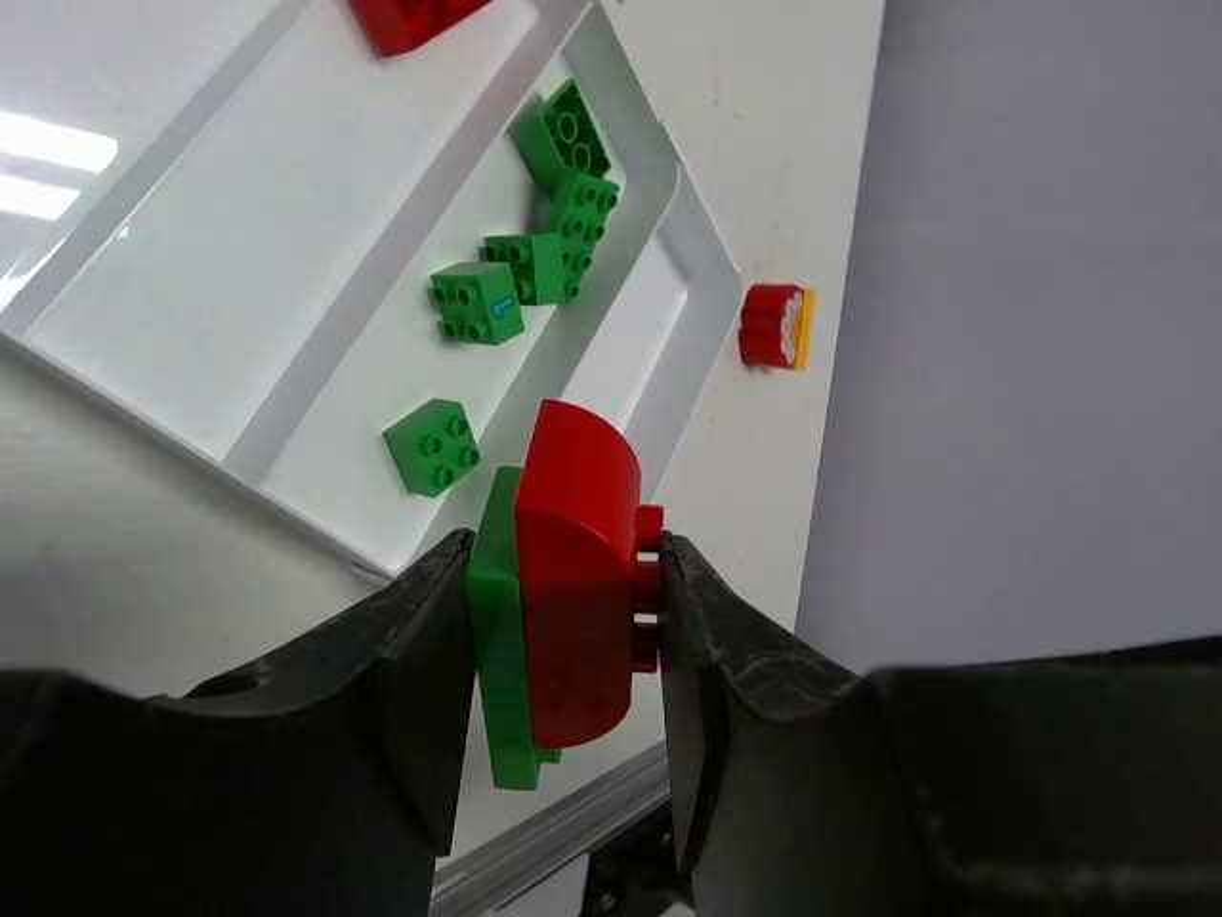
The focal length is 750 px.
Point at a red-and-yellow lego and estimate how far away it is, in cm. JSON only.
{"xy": [776, 325], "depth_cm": 55.8}
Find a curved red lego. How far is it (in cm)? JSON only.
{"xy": [577, 507], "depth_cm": 11.9}
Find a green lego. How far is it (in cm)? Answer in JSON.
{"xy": [503, 640], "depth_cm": 13.2}
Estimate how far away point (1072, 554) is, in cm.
67.0
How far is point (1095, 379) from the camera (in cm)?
65.4
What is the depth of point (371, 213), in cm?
30.3
